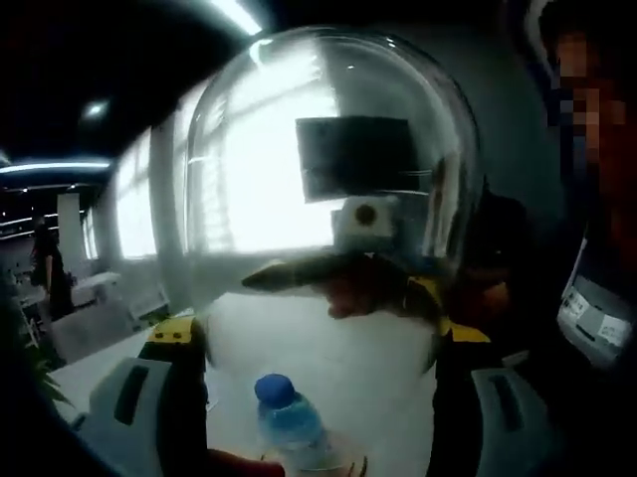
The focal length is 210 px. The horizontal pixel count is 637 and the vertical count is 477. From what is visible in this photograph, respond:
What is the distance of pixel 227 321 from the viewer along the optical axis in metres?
0.78

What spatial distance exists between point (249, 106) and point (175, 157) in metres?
1.11

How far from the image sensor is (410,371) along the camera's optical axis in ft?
1.23

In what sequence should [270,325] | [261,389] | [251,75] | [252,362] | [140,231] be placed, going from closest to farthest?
1. [261,389]
2. [252,362]
3. [270,325]
4. [251,75]
5. [140,231]

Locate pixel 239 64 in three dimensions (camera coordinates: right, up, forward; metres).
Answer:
(-0.812, 1.643, 1.453)

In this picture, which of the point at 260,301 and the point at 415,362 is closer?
the point at 415,362

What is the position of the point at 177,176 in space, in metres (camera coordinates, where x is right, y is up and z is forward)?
(-1.552, 0.593, 1.819)

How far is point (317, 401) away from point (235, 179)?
158.9cm

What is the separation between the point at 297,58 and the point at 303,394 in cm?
200.7

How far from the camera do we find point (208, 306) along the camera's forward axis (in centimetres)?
96.2

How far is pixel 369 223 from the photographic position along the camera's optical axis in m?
0.25

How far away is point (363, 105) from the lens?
1173 mm

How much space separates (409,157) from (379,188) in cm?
25.7

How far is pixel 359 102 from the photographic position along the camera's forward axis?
46.35 inches

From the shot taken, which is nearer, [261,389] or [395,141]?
[261,389]

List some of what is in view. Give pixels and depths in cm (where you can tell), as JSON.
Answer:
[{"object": "blue cap", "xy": [274, 389], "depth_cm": 15.7}, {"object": "clear dome", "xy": [328, 169]}]

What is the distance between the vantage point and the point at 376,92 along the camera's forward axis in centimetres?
113.0

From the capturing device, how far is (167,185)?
189.7 cm
